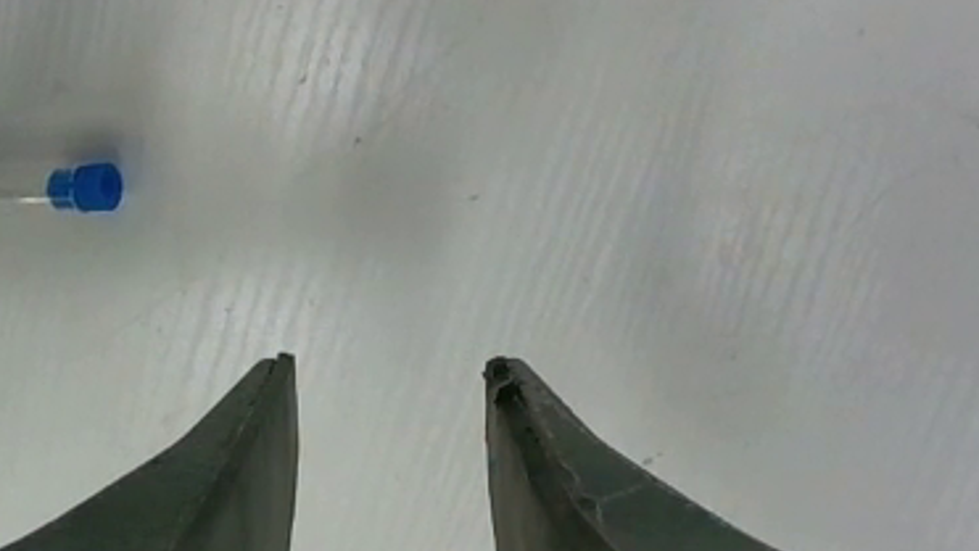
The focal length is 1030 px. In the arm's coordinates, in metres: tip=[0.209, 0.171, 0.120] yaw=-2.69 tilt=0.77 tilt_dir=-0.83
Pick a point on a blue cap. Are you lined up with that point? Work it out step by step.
Blue cap: pixel (83, 191)
Spot straight below the gripper: (511, 259)
Error right in the image: about -0.114 m
Error up in the image: about 0.015 m
Image right, in the arm's axes = (cos(yaw), sin(yaw)) = (cos(-2.69), sin(-2.69)) = (-0.900, -0.436)
Image up, in the arm's axes = (-sin(yaw), cos(yaw)) = (0.436, -0.900)
Move = error right * image right + error up * image up = -0.114 * (-0.900, -0.436) + 0.015 * (0.436, -0.900) = (0.109, 0.036) m
Target = tip + move = (0.209, 0.171) + (0.109, 0.036) = (0.318, 0.207) m
Length of the move = sqrt(0.109^2 + 0.036^2) = 0.115 m
Lined up (within 0.02 m)? 0.115 >= 0.02, so no
